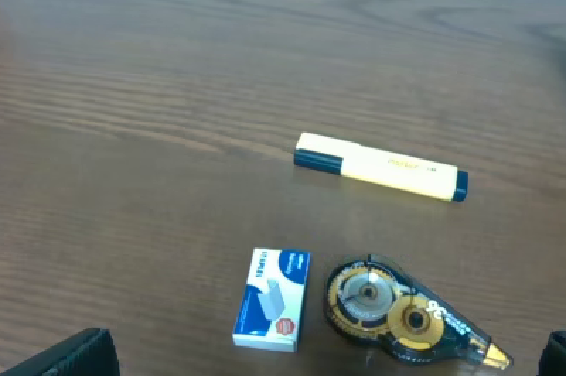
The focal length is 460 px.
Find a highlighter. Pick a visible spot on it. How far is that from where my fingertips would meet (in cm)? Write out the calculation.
Where the fingertips would meet: pixel (319, 355), depth: about 9.5 cm
Highlighter: pixel (423, 177), depth: about 30.1 cm
Forward = object depth - fingertip depth = 30.1 - 9.5 = 20.6 cm
Right of the fingertips: about 6.6 cm
Down from the fingertips: about -4.4 cm
Distance = sqrt(forward^2 + right^2 + down^2) = sqrt(20.6^2 + 6.6^2 + (-4.4)^2) = 22.1 cm
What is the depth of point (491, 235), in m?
0.287
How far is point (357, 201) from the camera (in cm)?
29.9
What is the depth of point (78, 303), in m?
0.238
